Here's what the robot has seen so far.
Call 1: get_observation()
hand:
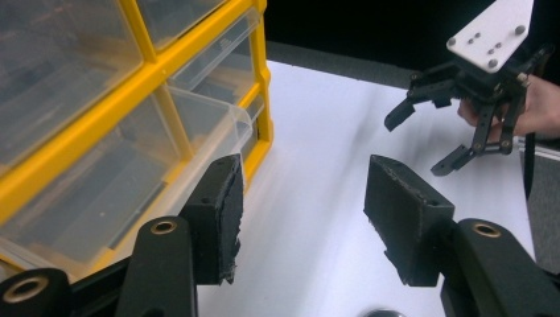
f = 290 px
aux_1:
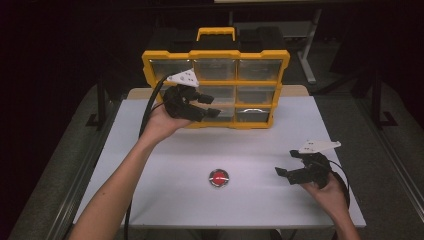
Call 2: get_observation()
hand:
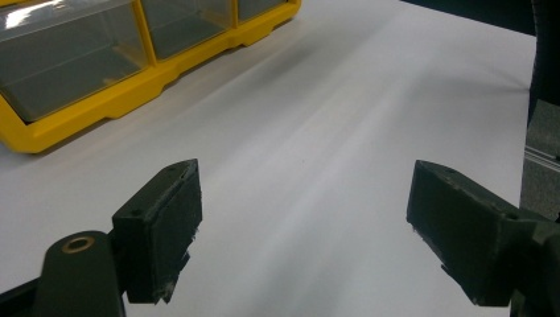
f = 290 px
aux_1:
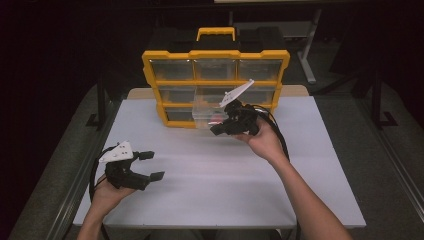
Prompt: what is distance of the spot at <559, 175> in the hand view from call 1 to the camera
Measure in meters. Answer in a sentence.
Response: In camera coordinates, the spot at <559, 175> in the hand view from call 1 has a depth of 1.132 m.

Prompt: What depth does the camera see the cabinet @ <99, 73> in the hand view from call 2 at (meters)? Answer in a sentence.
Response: By my estimate, the cabinet @ <99, 73> in the hand view from call 2 is 0.254 m from the camera.

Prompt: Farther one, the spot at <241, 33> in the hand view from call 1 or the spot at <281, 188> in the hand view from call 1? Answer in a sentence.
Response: Looking at the spot at <241, 33> in the hand view from call 1 and the spot at <281, 188> in the hand view from call 1, the one further back is the spot at <281, 188> in the hand view from call 1.

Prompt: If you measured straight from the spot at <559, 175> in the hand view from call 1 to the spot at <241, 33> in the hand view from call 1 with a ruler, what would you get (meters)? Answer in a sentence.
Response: A straight line from the spot at <559, 175> in the hand view from call 1 to the spot at <241, 33> in the hand view from call 1 would be 1.457 m long.

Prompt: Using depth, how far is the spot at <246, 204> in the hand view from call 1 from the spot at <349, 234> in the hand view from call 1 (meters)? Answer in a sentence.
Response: The estimated distance from the spot at <349, 234> in the hand view from call 1 to the spot at <246, 204> in the hand view from call 1 is 0.130 m.

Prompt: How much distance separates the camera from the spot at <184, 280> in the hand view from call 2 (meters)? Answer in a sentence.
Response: Measured from the camera, the spot at <184, 280> in the hand view from call 2 is 0.186 m away.

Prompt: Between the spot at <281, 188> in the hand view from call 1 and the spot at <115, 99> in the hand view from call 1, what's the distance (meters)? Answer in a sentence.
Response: Taking depth into account, the spot at <281, 188> in the hand view from call 1 and the spot at <115, 99> in the hand view from call 1 are 0.246 m apart.

